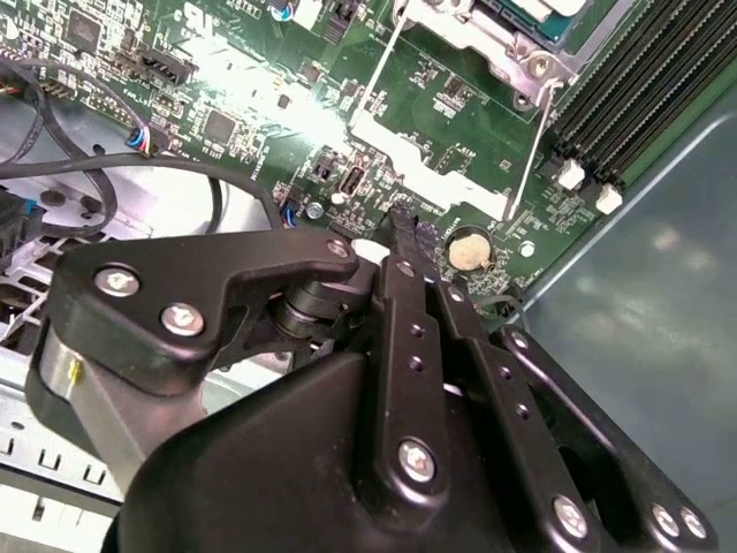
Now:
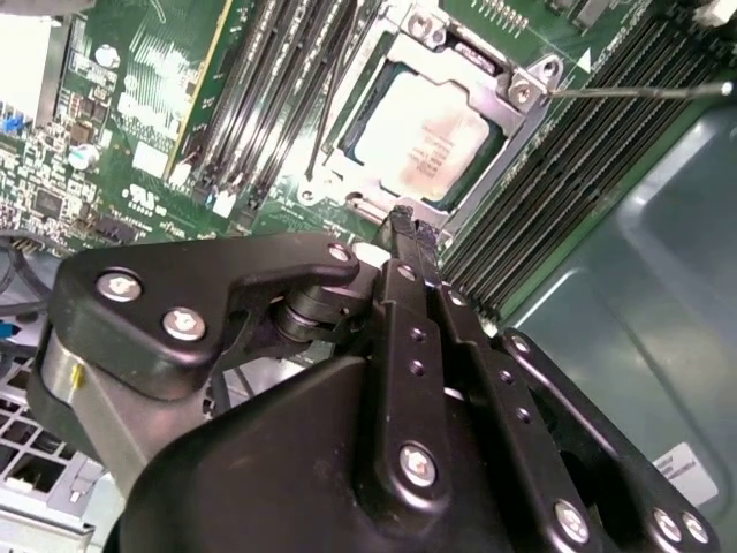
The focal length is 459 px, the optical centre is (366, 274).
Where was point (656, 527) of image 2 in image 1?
on the gripper
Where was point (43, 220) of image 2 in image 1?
[76, 56]
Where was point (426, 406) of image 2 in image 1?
on the gripper
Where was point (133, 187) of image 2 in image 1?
[187, 6]
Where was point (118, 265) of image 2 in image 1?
on the gripper
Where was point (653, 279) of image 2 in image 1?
out of view
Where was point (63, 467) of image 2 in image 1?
hidden
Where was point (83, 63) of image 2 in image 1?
out of view
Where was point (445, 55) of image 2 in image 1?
out of view
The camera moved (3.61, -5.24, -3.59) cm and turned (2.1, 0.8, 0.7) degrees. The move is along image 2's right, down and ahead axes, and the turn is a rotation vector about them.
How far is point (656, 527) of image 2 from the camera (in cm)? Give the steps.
Same point in image 1: it moves with the camera, so can't triangulate
Depth ≈ 7.6 cm
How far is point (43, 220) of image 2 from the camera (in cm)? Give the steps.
Same point in image 1: (76, 56)
Lens distortion: small
Without the rotation = (76, 56) rotated by (-2.1, -0.8, -0.7) degrees = (69, 78)
Parallax in y = 78 − 220 = -142 px
Pixels from centre = 78 − 274 = -196 px
Depth = (focal length × move down − pixels from centre × move ahead) ÷ parallax = (459 × (-5.24) − (-196) × (-3.59)) ÷ (-142) = (-2405.16 − 703.64) ÷ (-142) = -3108.8 ÷ (-142) = 21.9 cm
